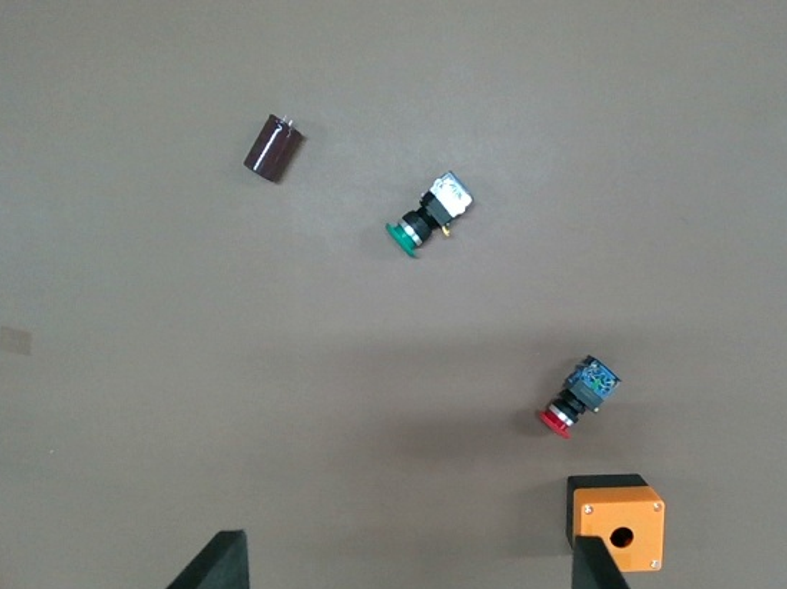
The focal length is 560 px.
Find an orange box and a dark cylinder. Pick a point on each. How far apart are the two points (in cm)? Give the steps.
Orange box: pixel (614, 508), depth ≈ 50.8 cm
Dark cylinder: pixel (278, 142), depth ≈ 48.4 cm
Gap across the image ≈ 44.6 cm
Depth gap = 50.8 - 48.4 = 2.4 cm
Distance = √(gap across the image² + depth gap²) = √(44.6² + 2.4²) = 44.7 cm
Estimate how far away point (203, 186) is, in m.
0.51
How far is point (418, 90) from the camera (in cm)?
49.8
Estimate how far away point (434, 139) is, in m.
0.51
